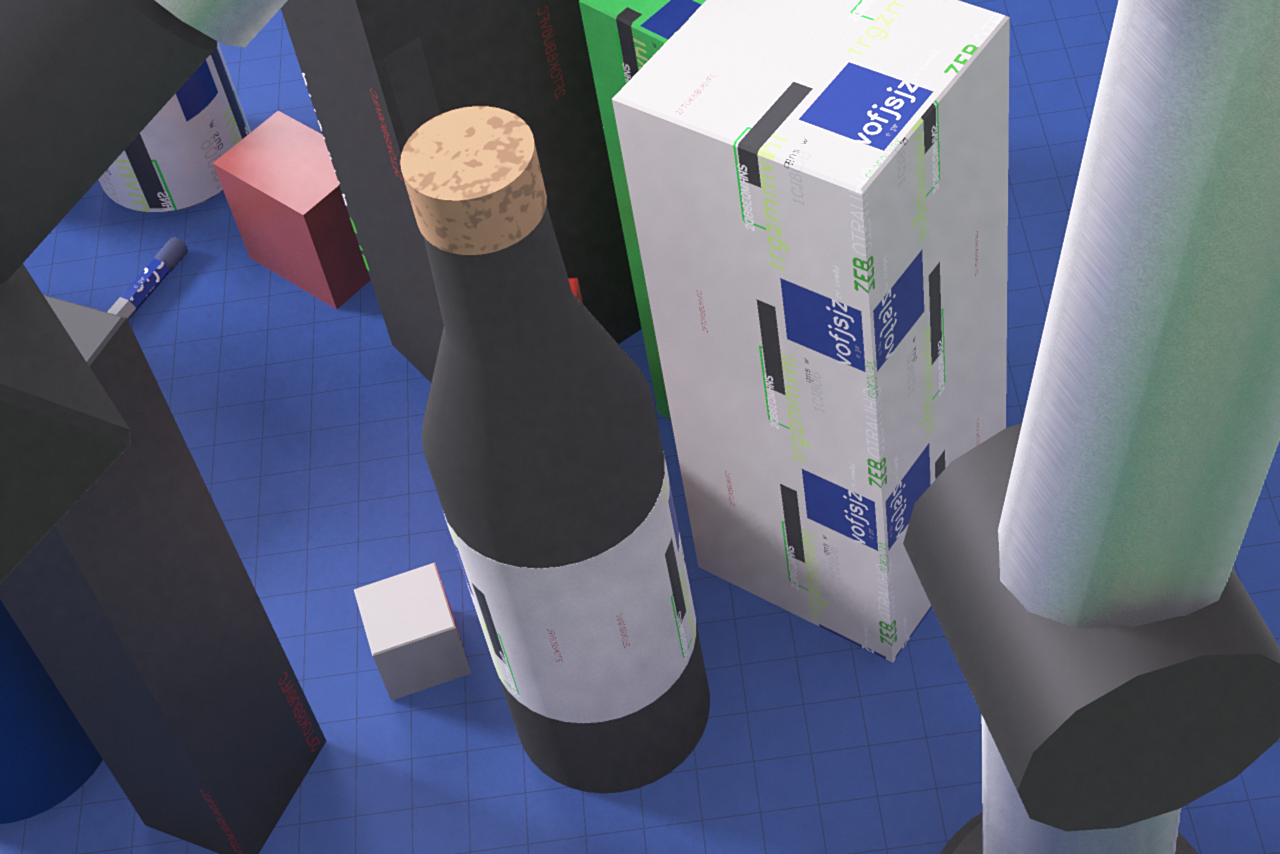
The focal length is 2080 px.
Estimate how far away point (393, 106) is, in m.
0.60
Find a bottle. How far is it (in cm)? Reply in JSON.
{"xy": [551, 473], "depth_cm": 50.5}
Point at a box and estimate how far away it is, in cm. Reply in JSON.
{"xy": [824, 283], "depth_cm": 51.3}
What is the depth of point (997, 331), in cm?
59.4
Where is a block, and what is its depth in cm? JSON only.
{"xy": [293, 209], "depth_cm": 72.4}
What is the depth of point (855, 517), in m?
0.58
